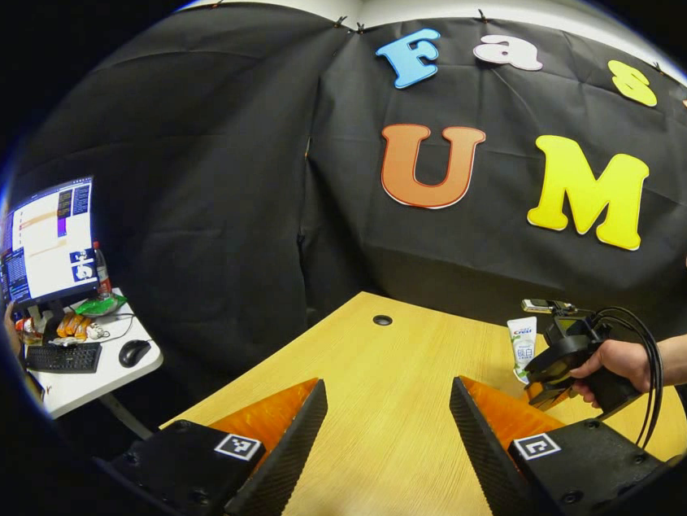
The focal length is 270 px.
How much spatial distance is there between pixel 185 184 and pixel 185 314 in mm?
427

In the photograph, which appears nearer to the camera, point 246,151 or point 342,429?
point 342,429

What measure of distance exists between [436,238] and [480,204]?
0.167m

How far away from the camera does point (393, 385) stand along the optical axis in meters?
0.435

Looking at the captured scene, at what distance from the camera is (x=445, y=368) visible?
477mm

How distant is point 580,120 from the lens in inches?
15.19

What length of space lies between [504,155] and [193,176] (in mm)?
832

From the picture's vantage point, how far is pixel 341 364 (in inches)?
19.61

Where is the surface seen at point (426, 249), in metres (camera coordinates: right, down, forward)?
(0.237, -0.030, 0.719)

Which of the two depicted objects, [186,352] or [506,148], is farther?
[186,352]

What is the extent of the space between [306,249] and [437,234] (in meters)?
0.458

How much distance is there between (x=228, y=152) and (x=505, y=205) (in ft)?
2.555

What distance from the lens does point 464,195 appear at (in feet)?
2.075

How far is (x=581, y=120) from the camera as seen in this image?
0.384 metres

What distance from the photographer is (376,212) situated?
30.68 inches

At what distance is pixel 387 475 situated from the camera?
237 mm

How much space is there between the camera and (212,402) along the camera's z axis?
1.161 ft

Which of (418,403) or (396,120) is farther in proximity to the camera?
(396,120)

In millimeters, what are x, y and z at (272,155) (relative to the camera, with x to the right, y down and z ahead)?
(-233, -362, 738)

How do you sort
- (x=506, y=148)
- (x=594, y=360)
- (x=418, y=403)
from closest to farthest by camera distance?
(x=594, y=360) → (x=418, y=403) → (x=506, y=148)

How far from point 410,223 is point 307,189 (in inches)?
14.91

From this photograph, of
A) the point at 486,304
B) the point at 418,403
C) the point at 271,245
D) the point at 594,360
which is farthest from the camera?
the point at 271,245

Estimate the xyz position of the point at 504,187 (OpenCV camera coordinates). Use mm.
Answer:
(410, -223, 567)
